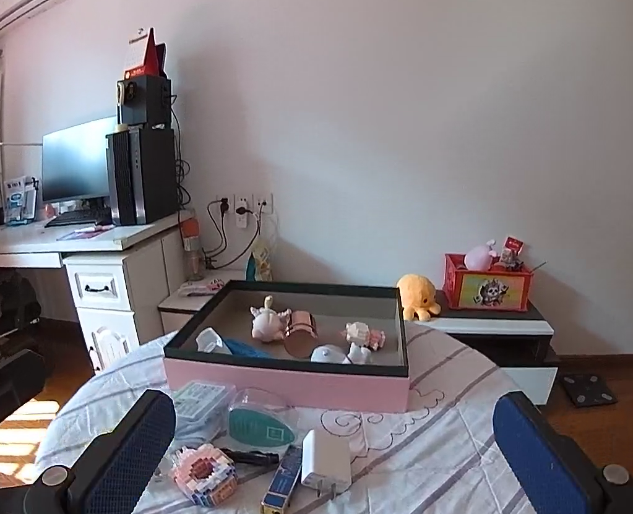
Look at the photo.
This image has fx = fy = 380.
Input: What's the distance from my viewpoint to pixel (403, 49)?
A) 136 cm
B) 79 cm
Output: A
Input: Now find how far pixel (224, 265) is from pixel (327, 140).
A) 35 cm
B) 70 cm
Output: B
Input: I want to know how far pixel (252, 146) is from the camera.
A) 239 cm
B) 154 cm
C) 370 cm
Output: B
Input: How far is pixel (327, 140) from where the picture was taken?
A) 267 cm
B) 149 cm
C) 857 cm
D) 479 cm
Output: B
Input: How far off is pixel (135, 369) from whoever took this picture?
A) 67 cm
B) 100 cm
C) 46 cm
Output: C
Input: How far into the scene is pixel (224, 265), counting from the camera?
A) 17 cm
B) 37 cm
C) 78 cm
D) 167 cm
Output: D
Input: Is pixel (369, 104) or pixel (506, 387) the nearer one?
A) pixel (506, 387)
B) pixel (369, 104)
Output: A
